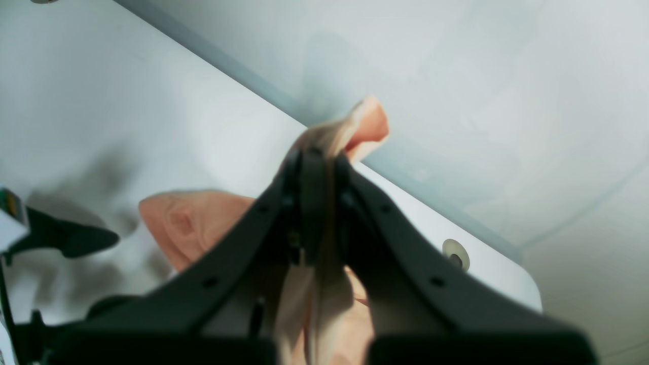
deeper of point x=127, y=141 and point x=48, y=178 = Point x=127, y=141
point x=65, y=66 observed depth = 416 millimeters
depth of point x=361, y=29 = 520 millimeters
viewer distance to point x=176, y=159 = 420 millimeters
